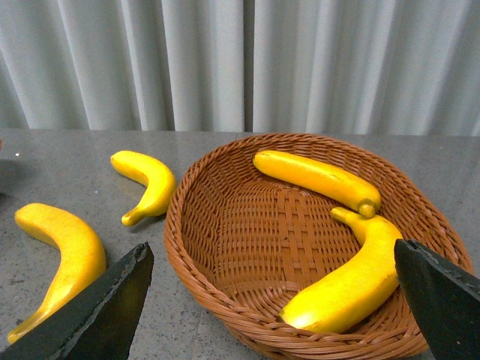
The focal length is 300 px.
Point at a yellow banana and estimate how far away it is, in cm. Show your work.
Location: (319, 176)
Opposite edges: (313, 190), (324, 163)
Size in pixels = sqrt((324 - 313)^2 + (190 - 163)^2) = 29 px
True size ≈ 3.8 cm
Depth = focal length * true size / size in pixels = 300 * 3.8 / 29 = 39.3 cm
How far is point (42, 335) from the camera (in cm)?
6.1
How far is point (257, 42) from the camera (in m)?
0.557
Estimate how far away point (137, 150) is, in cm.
56.3
